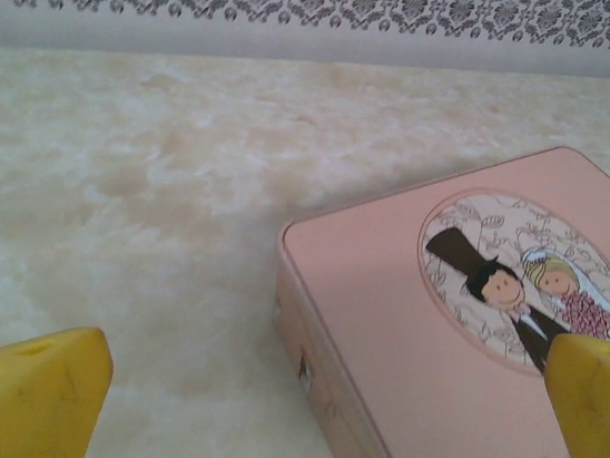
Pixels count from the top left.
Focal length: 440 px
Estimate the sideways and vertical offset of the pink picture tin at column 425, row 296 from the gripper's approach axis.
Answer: It's 4.9 cm to the right and 7.1 cm down in the gripper's frame.
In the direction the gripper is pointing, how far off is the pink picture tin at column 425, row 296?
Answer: Something like 10.7 cm.
